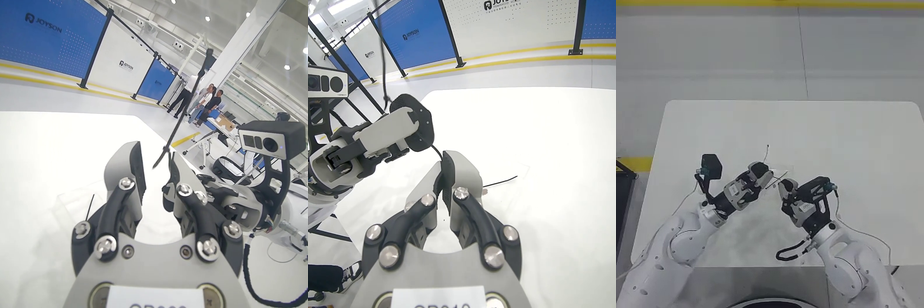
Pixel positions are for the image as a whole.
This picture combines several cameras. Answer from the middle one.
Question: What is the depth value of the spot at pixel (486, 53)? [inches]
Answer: About 82.7 inches.

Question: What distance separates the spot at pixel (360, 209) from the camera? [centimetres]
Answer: Looks like 33.7 centimetres.

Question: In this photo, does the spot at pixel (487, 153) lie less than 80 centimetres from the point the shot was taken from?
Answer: yes

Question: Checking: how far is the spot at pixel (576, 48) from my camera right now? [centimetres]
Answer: It's roughly 151.4 centimetres from the lens.

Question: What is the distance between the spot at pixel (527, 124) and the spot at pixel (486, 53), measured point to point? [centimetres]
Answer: It comes to 224.9 centimetres.

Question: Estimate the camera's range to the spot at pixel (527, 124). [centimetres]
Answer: Maybe 36.0 centimetres.

